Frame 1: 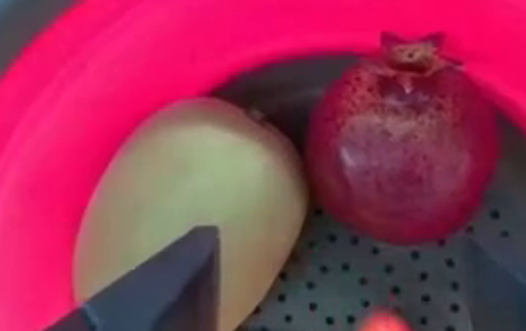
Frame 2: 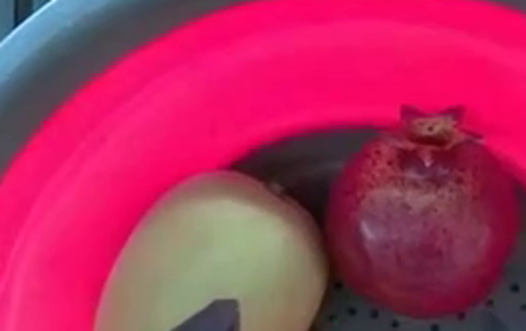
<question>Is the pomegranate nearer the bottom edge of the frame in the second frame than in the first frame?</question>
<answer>yes</answer>
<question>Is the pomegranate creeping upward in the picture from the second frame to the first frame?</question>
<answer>yes</answer>
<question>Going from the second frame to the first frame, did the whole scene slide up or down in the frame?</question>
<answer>up</answer>
